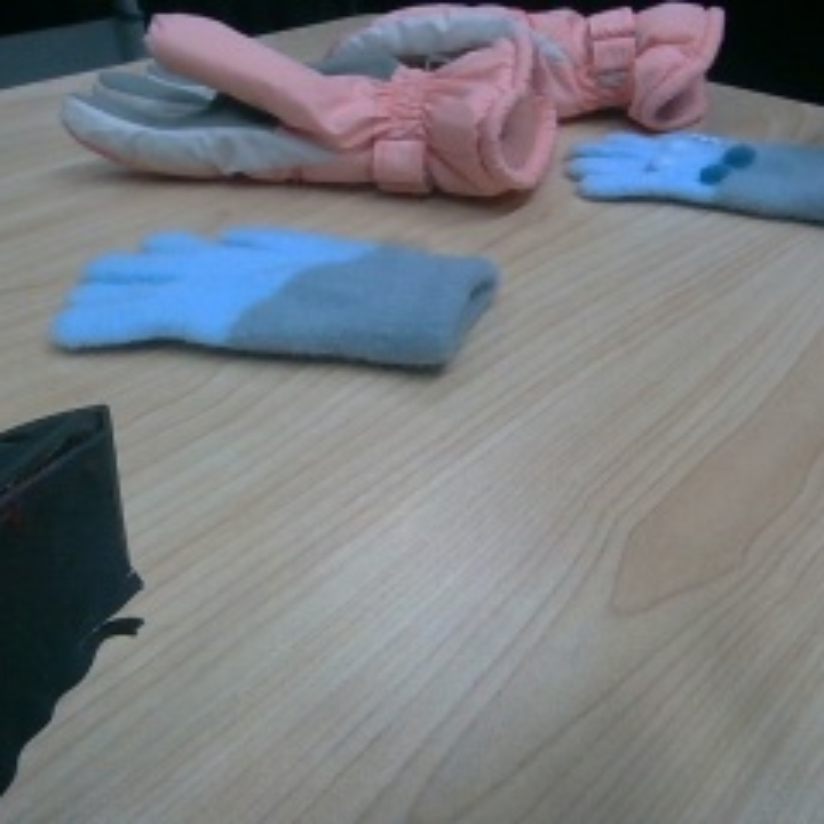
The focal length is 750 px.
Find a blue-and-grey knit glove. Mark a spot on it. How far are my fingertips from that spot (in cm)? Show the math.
Where the fingertips would meet: pixel (482, 462), depth: about 11.4 cm
Blue-and-grey knit glove: pixel (276, 296), depth: about 23.0 cm
Ahead = object depth - fingertip depth = 23.0 - 11.4 = 11.6 cm
Right of the fingertips: about -5.3 cm
Down from the fingertips: about -4.3 cm
Total distance = sqrt(ahead^2 + right^2 + down^2) = sqrt(11.6^2 + (-5.3)^2 + (-4.3)^2) = 13.5 cm
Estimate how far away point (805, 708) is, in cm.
13.6
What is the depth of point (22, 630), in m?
0.071
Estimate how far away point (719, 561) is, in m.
0.163
